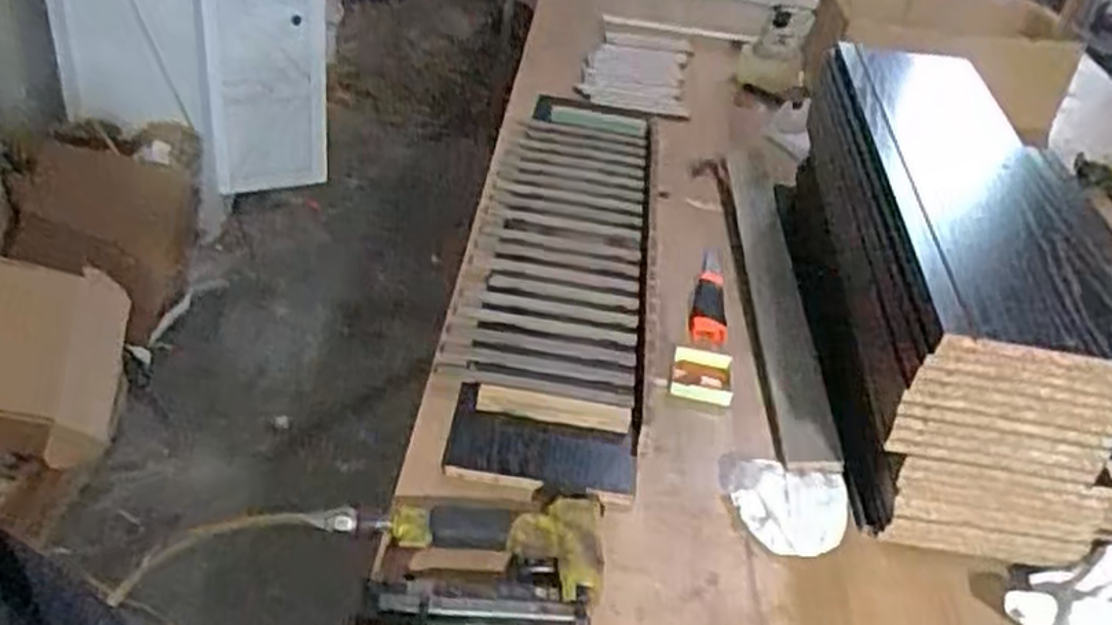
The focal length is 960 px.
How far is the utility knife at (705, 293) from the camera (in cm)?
117.2
